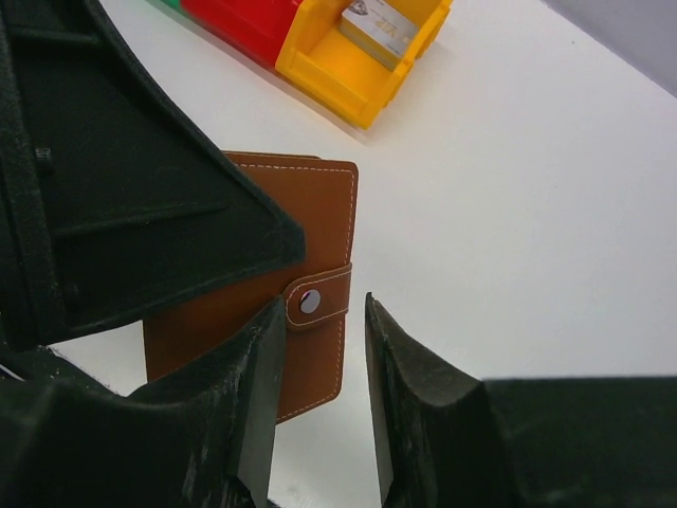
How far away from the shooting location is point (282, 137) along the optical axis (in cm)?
45.2

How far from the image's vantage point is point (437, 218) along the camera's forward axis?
46.3cm

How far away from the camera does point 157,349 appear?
13.0 centimetres

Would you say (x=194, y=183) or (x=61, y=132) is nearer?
(x=61, y=132)

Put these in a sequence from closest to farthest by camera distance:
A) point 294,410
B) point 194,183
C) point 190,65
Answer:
point 194,183 < point 294,410 < point 190,65

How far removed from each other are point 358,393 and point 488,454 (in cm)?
38.0

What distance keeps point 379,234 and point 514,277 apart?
0.530 feet

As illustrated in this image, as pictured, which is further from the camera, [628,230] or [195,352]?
[628,230]

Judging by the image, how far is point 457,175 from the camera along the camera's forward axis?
0.482 m

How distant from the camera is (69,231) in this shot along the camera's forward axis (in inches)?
3.55

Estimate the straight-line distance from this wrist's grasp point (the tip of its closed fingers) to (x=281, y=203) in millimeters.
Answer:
41

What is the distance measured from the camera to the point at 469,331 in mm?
438

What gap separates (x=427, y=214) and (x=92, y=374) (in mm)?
364

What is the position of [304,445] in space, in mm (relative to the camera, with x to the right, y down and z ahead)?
(-34, 174, 381)

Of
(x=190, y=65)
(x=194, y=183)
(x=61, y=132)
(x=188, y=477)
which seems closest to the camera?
(x=188, y=477)

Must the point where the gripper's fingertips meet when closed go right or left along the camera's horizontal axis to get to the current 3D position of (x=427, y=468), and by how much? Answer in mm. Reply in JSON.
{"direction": "right", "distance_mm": 18}

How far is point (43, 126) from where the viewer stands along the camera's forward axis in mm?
89

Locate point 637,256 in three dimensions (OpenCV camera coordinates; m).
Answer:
(0.362, 0.000, 0.502)

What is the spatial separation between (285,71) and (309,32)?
4.9 centimetres

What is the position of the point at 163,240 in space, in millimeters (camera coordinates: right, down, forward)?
(-48, -4, 112)

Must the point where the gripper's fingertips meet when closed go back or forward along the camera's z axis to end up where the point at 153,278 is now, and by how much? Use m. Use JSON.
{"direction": "back", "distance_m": 0.037}

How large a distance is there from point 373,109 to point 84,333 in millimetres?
392

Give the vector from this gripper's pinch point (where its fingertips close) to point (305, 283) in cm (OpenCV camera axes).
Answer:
(-0.7, -1.0, 0.4)

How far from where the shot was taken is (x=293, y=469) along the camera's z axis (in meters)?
0.374

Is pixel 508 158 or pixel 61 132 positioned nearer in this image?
pixel 61 132

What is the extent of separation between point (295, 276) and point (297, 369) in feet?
0.123

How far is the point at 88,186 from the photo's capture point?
0.318 feet
